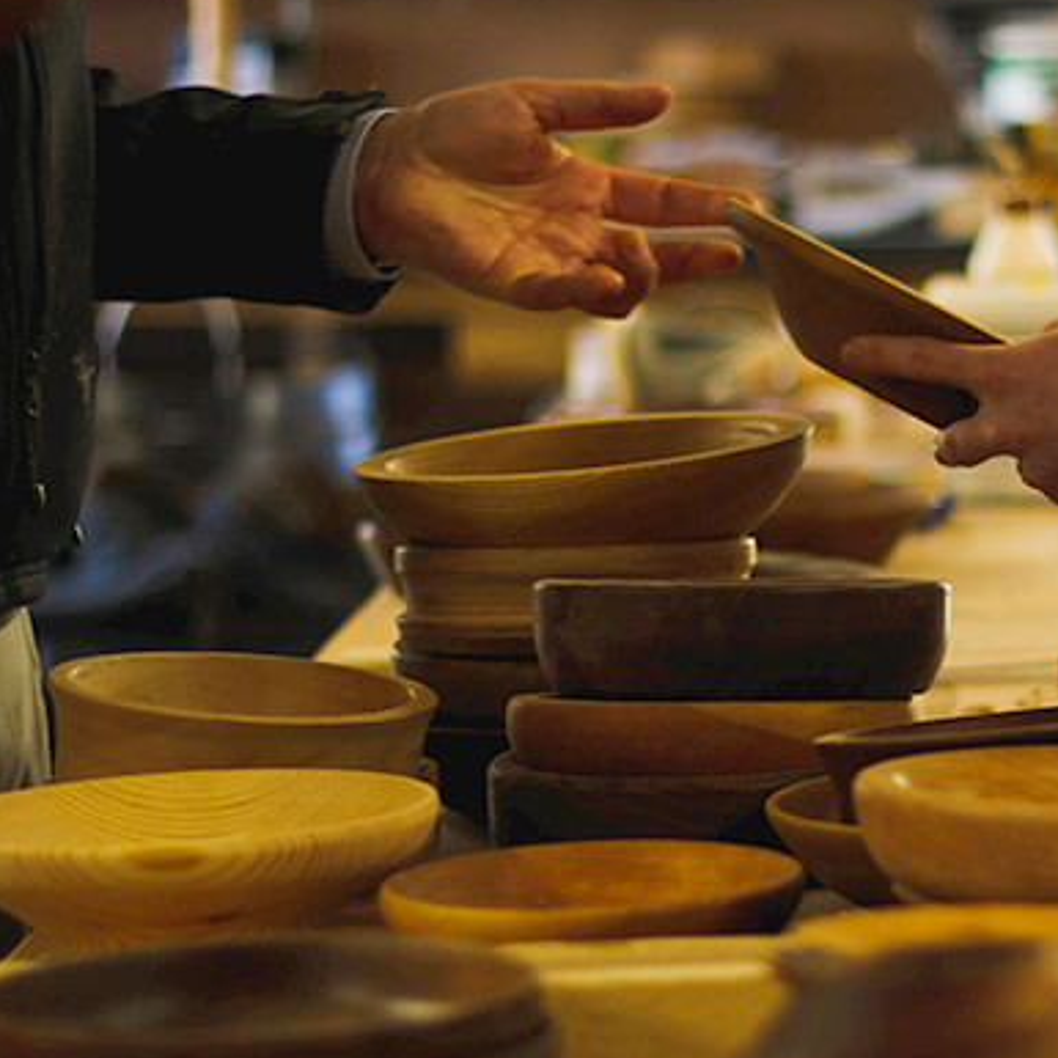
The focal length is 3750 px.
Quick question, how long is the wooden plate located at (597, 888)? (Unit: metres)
0.18 m
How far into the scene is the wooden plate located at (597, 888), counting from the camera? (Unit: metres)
1.66 m
